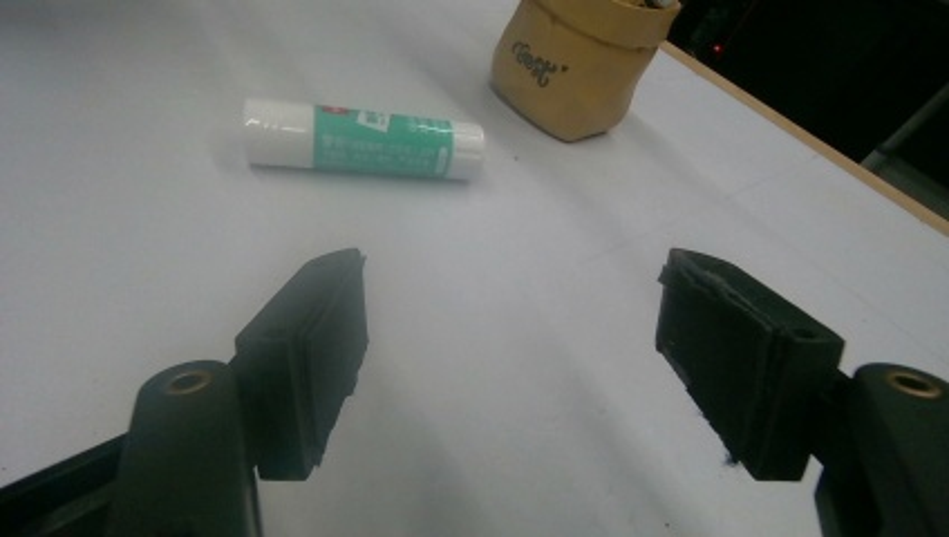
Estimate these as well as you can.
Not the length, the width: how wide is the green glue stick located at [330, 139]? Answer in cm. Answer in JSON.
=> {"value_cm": 2.4}
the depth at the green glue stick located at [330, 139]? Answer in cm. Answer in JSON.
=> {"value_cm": 19.0}
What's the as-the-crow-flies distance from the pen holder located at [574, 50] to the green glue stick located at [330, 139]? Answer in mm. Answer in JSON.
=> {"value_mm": 133}
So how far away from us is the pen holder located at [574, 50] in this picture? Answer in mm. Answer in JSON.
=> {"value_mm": 243}
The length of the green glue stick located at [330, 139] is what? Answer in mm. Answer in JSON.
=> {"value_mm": 94}
